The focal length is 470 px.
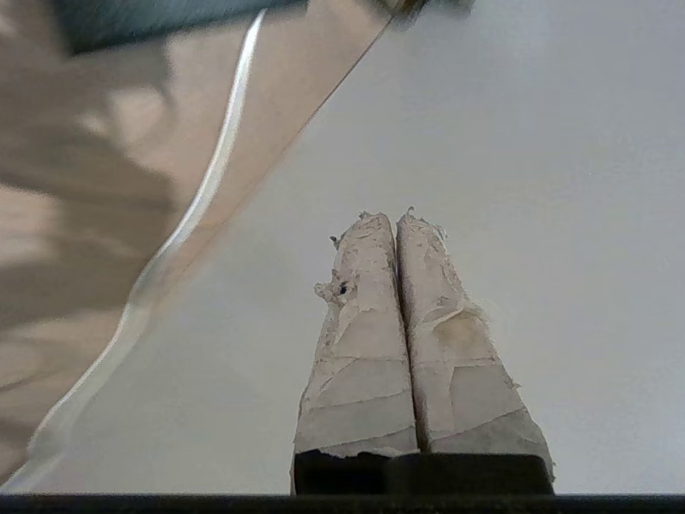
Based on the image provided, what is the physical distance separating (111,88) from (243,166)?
16.9 centimetres

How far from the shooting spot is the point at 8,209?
43.9 cm

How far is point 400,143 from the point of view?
508 mm

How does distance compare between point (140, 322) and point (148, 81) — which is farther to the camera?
point (140, 322)

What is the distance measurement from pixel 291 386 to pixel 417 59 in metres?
0.39

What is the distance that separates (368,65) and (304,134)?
0.11m

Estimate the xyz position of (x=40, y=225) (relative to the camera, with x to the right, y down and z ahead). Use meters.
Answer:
(-0.298, -0.031, 0.466)

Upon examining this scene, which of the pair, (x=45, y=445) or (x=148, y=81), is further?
(x=45, y=445)

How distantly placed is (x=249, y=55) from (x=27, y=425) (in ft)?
1.79

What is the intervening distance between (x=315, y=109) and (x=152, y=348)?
15.18 inches

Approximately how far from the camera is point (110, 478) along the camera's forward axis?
0.62 meters

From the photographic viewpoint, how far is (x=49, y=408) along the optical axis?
0.62 metres

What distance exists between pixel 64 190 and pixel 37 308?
0.15 m

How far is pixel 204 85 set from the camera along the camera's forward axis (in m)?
0.48

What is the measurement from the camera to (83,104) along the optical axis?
0.43 meters

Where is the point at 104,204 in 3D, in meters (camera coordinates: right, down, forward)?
(-0.248, -0.055, 0.491)

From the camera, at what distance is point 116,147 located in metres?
0.46

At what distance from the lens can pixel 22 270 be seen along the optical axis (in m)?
0.48

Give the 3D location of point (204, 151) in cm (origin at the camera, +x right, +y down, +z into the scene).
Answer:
(-15.3, -11.8, 52.4)

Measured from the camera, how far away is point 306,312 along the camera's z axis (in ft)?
1.68
